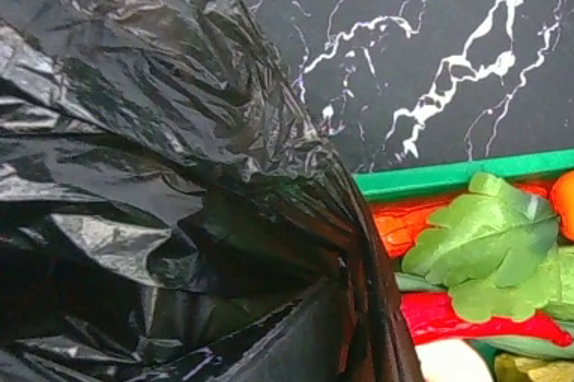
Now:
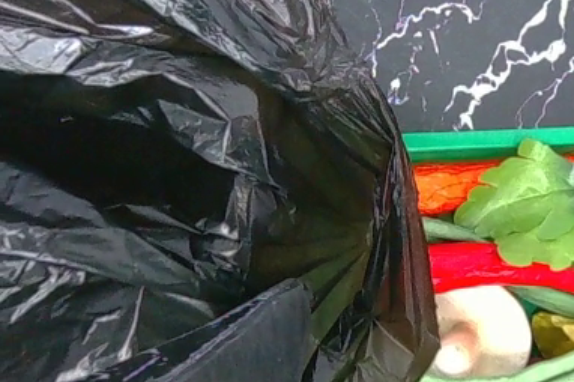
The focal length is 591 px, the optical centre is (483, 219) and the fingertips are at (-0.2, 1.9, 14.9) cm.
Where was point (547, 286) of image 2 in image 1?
[509, 334]
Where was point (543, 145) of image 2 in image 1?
[496, 177]
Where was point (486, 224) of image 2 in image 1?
[438, 270]
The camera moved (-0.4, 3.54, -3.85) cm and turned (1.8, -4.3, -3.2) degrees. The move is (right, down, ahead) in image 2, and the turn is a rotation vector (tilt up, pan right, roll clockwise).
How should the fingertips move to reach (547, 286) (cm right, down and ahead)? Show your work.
In image 1: (509, 334)
Lens distortion: small
Corrected for the turn = (509, 334) rotated by (-1.8, 4.3, 3.2) degrees = (547, 357)
Parallax in y = 357 − 286 = 71 px
Pixels from centre = 357 − 219 = 138 px
Depth = (focal length × move down − pixels from centre × move ahead) ÷ parallax = (591 × 3.54 − 138 × (-3.85)) ÷ 71 = (2092.14 − (-531.3)) ÷ 71 = 2623.44 ÷ 71 = 36.9 cm
Right of the camera = (x − centre x) × depth ÷ focal length = (547 − 483) × 36.9 ÷ 591 = 4.0 cm
Down from the camera = (y − centre y) × depth ÷ focal length = (286 − 219) × 36.9 ÷ 591 = 4.2 cm
From the fingertips = (right, down, depth) − fingertips = (4.0, 4.2, 36.9) − (-0.2, 1.9, 14.9) = (4.2, 2.3, 22.0) cm
Would the fingertips close on that exact spot? no
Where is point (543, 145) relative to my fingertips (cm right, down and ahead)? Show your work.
In image 1: (496, 177)
Lens distortion: small
Corrected for the turn = (496, 177) rotated by (-1.8, 4.3, 3.2) degrees = (542, 198)
Parallax in y = 198 − 145 = 53 px
Pixels from centre = 198 − 219 = -21 px
Depth = (focal length × move down − pixels from centre × move ahead) ÷ parallax = (591 × 3.54 − (-21) × (-3.85)) ÷ 53 = (2092.14 − 80.85) ÷ 53 = 2011.29 ÷ 53 = 37.9 cm
Right of the camera = (x − centre x) × depth ÷ focal length = (543 − 483) × 37.9 ÷ 591 = 3.8 cm
Down from the camera = (y − centre y) × depth ÷ focal length = (145 − 219) × 37.9 ÷ 591 = -4.7 cm
From the fingertips = (right, down, depth) − fingertips = (3.8, -4.7, 37.9) − (-0.2, 1.9, 14.9) = (4.0, -6.6, 23.0) cm
Would the fingertips close on that exact spot? no
